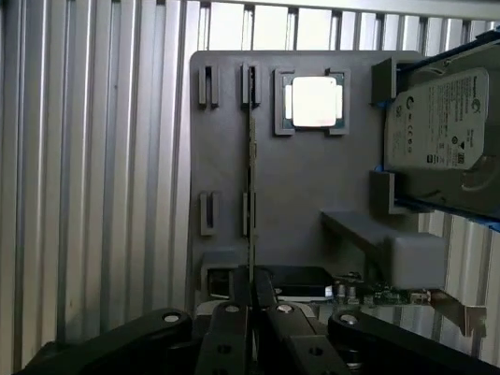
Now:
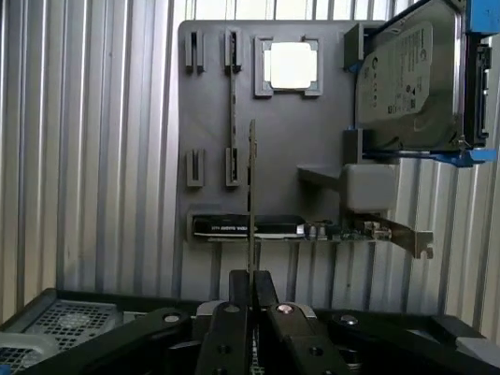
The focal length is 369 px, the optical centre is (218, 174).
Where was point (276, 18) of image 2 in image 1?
[297, 47]
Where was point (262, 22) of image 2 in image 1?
[282, 53]
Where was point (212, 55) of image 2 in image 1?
[227, 89]
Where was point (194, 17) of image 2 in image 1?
[208, 46]
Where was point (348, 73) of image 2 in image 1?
[376, 109]
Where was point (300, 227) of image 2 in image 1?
[328, 289]
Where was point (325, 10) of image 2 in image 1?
[351, 38]
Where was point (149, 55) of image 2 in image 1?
[158, 88]
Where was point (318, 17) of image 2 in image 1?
[342, 46]
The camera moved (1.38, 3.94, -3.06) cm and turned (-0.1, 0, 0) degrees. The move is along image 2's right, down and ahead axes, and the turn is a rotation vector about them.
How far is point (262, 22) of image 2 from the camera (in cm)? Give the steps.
In image 1: (282, 53)
Lens distortion: small
With the camera's turn undone = (282, 53) rotated by (0.1, 0, 0) degrees = (282, 52)
Shift in y = 52 - 22 = 30 px
Pixels from centre = 52 - 174 = -122 px
Depth = (focal length × move down - pixels from centre × move ahead) / shift = (369 × 3.94 - (-122) × (-3.06)) / 30 = (1453.86 - 373.32) / 30 = 1080.54 / 30 = 36.0 cm
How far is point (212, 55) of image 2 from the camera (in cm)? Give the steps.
In image 1: (227, 89)
Lens distortion: small
With the camera's turn undone = (227, 89) rotated by (0.1, 0, 0) degrees = (227, 88)
Shift in y = 88 - 55 = 33 px
Pixels from centre = 88 - 174 = -86 px
Depth = (focal length × move down - pixels from centre × move ahead) / shift = (369 × 3.94 - (-86) × (-3.06)) / 33 = (1453.86 - 263.16) / 33 = 1190.7 / 33 = 36.1 cm
